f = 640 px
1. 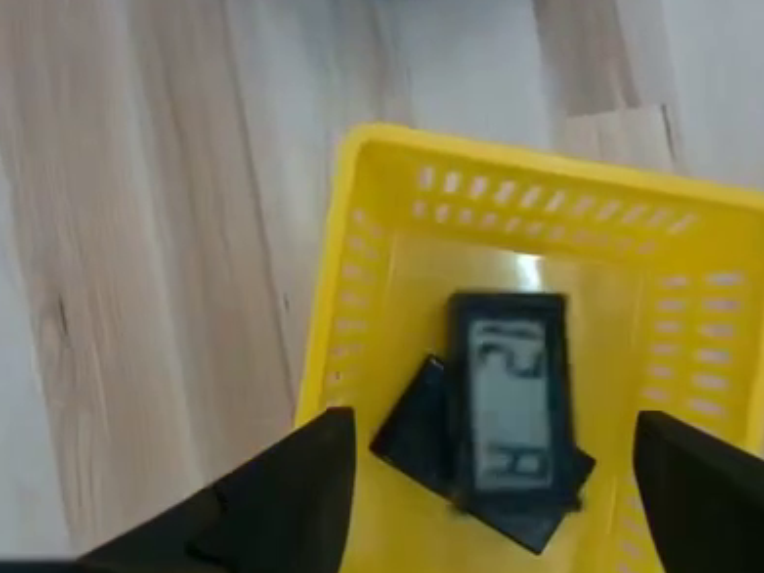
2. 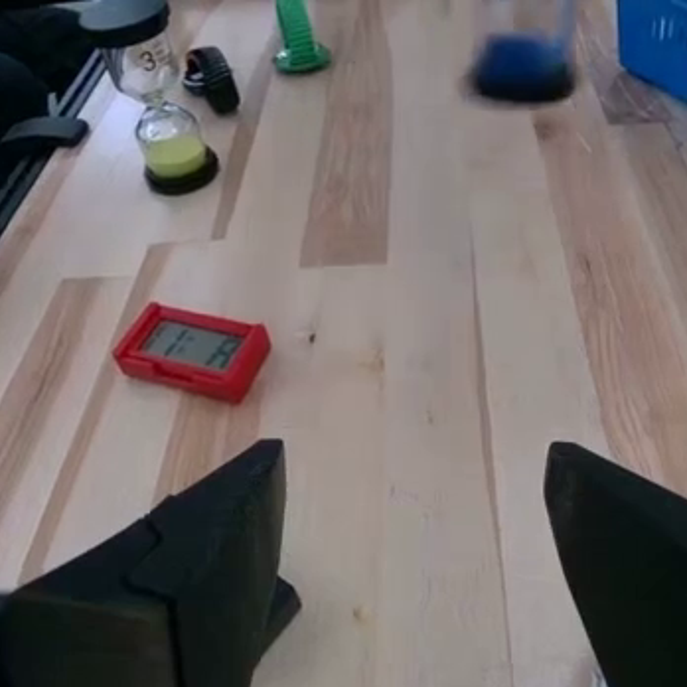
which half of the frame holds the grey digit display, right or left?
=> left
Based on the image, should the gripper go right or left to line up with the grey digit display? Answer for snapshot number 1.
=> right
